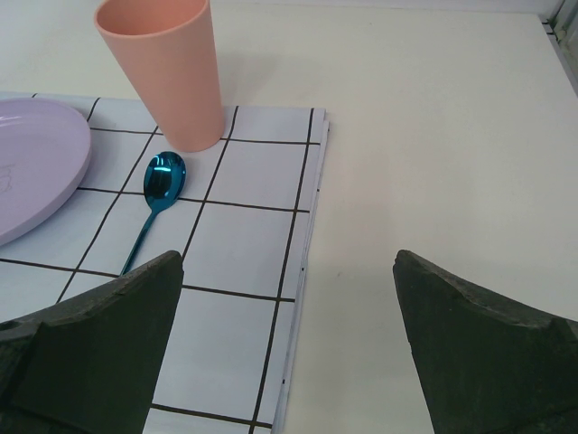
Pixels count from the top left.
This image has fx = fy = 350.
What distance lies between the pink cup seen at <159, 40> and the tips of the gripper, in centimetres?
19.6
Measure how far the plate seen at <45, 136> is from the gripper's fingertips. Use centimetres.
35.7
How far is the fingertip position from the spoon seen at <165, 175>, in centimetres?
19.7
